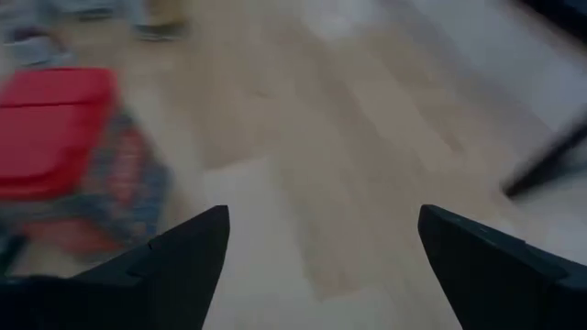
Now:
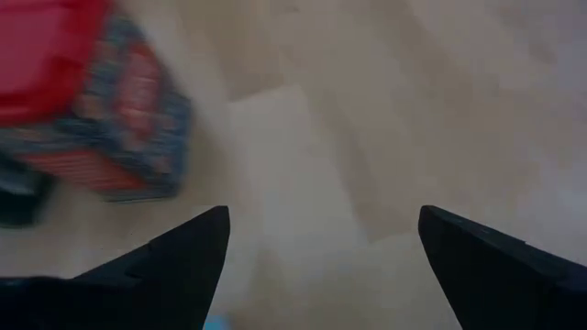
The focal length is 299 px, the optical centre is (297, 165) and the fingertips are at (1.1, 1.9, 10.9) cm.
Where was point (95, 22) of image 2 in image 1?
[100, 119]
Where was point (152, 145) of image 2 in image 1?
[133, 212]
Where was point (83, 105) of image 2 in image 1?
[80, 185]
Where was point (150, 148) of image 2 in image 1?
[131, 215]
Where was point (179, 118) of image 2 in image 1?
[157, 186]
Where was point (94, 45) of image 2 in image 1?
[96, 136]
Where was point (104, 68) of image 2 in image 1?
[101, 152]
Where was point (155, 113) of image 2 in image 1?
[137, 183]
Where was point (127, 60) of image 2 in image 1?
[119, 143]
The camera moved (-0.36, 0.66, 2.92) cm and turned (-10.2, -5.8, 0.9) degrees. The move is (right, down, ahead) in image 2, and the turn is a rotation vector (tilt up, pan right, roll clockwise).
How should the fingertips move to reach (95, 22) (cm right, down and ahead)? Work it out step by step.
In image 1: (100, 119)
Lens distortion: small
Corrected for the turn = (100, 119) rotated by (10.2, 5.8, -0.9) degrees = (133, 70)
Parallax in y = 70 - 22 = 48 px
Pixels from centre = 70 - 165 = -95 px
Depth = (focal length · move down - pixels from centre · move ahead) / parallax = (299 · 0.66 - (-95) · 2.92) / 48 = (197.34 - (-277.4)) / 48 = 474.74 / 48 = 9.9 cm
Right of the camera = (x - centre x) · depth / focal length = (95 - 297) · 9.9 / 299 = -6.7 cm
Down from the camera = (y - centre y) · depth / focal length = (22 - 165) · 9.9 / 299 = -4.7 cm
From the fingertips = (right, down, depth) - fingertips = (-6.7, -4.7, 9.9) - (1.1, 1.9, 10.9) = (-7.8, -6.6, -1.0) cm
Would closing now pinch that exact spot? no
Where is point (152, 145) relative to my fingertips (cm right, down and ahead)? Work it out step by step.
In image 1: (133, 212)
Lens distortion: small
Corrected for the turn = (133, 212) rotated by (10.2, 5.8, -0.9) degrees = (172, 160)
Parallax in x = 172 - 152 = 20 px
Pixels from centre = 172 - 297 = -125 px
Depth = (focal length · move right - pixels from centre · move ahead) / parallax = (299 · (-0.36) - (-125) · 2.92) / 20 = (-107.64 - (-365)) / 20 = 257.36 / 20 = 12.9 cm
Right of the camera = (x - centre x) · depth / focal length = (152 - 297) · 12.9 / 299 = -6.3 cm
Down from the camera = (y - centre y) · depth / focal length = (145 - 165) · 12.9 / 299 = -0.9 cm
From the fingertips = (right, down, depth) - fingertips = (-6.3, -0.9, 12.9) - (1.1, 1.9, 10.9) = (-7.4, -2.8, 2.0) cm
Would closing now pinch that exact spot? no
